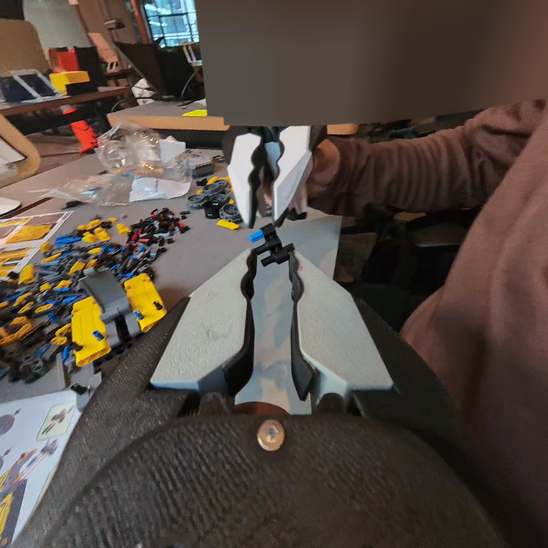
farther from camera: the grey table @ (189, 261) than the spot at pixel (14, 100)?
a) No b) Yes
a
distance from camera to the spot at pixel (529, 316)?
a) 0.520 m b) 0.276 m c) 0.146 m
c
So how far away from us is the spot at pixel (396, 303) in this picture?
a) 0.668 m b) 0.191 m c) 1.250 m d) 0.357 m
d
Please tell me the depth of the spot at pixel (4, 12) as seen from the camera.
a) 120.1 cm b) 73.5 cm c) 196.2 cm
a
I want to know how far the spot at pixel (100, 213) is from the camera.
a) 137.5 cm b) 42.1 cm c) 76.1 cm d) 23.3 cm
b
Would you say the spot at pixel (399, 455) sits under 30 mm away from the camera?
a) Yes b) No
b
